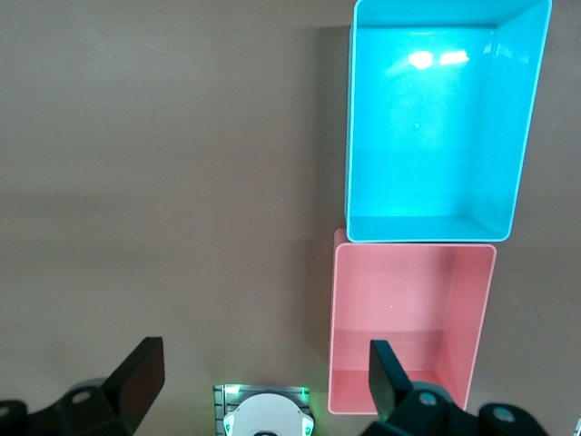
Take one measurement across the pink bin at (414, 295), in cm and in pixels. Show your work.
Physical size ~ 25.6 cm
Edge pixels: (331, 321), (481, 328)
Size in pixels = sqrt((481 - 331)**2 + (328 - 321)**2) = 150 px
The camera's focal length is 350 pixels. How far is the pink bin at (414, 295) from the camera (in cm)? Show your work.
Distance from the camera = focal length * physical size / size in pixels = 350 * 25.6 / 150 = 59.7 cm
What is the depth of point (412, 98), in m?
0.554
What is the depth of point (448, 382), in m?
0.657
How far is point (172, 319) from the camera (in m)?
0.674
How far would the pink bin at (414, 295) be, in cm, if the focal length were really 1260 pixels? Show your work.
Distance from the camera = focal length * physical size / size in pixels = 1260 * 25.6 / 150 = 215.0 cm
